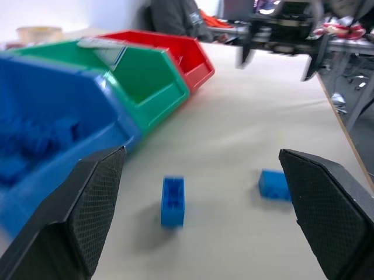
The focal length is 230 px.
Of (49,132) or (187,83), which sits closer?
(49,132)

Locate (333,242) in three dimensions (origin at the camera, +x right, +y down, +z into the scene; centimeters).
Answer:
(4.3, 3.0, 6.6)

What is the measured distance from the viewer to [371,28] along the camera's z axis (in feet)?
0.939

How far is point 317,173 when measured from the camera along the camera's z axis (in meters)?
0.074

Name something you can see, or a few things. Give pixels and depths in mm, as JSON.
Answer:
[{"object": "nearer-bin block", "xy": [173, 200], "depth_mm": 165}]

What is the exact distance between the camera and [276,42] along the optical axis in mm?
309

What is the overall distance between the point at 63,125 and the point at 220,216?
16.1 cm

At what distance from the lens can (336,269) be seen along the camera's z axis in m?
0.065

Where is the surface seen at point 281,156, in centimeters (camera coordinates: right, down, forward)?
(4.2, 0.7, 10.3)

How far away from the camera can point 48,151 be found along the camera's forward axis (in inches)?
8.81

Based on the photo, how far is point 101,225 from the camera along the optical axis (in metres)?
0.074

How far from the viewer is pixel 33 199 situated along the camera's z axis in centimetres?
12.6

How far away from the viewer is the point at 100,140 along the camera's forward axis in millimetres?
175

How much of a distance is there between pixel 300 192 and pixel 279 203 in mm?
119

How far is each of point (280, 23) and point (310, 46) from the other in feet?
0.165

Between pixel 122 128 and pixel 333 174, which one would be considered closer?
pixel 333 174

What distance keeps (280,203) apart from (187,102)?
21.0 centimetres

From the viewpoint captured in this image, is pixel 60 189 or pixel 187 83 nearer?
pixel 60 189
